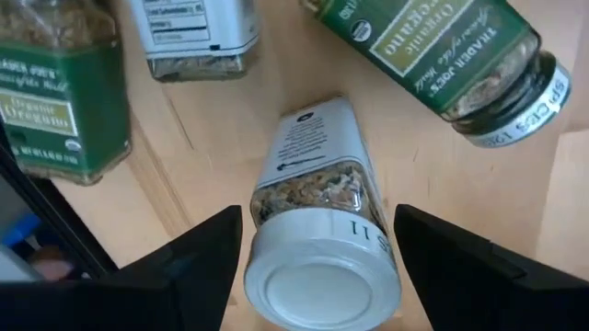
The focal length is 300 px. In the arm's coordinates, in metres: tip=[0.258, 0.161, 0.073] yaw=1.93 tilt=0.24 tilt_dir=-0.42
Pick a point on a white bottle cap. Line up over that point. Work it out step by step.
White bottle cap: pixel (324, 285)
Spot straight below the gripper: (320, 216)
Offset right in the picture ≈ 0.004 m
Offset up in the picture ≈ 0.001 m
Picture right, in the arm's axes = (cos(yaw), sin(yaw)) = (cos(1.93), sin(1.93)) = (-0.352, 0.936)
Picture up, in the arm's axes = (-sin(yaw), cos(yaw)) = (-0.936, -0.352)
Move = offset right × picture right + offset up × picture up = 0.004 × (-0.352, 0.936) + 0.001 × (-0.936, -0.352) = (-0.002, 0.003) m
Target = tip + move = (0.258, 0.161) + (-0.002, 0.003) = (0.256, 0.164) m
Distance to move = √((-0.002)² + 0.003²) = 0.004 m
Lined up already (within 0.02 m)? 0.004 < 0.02, so yes
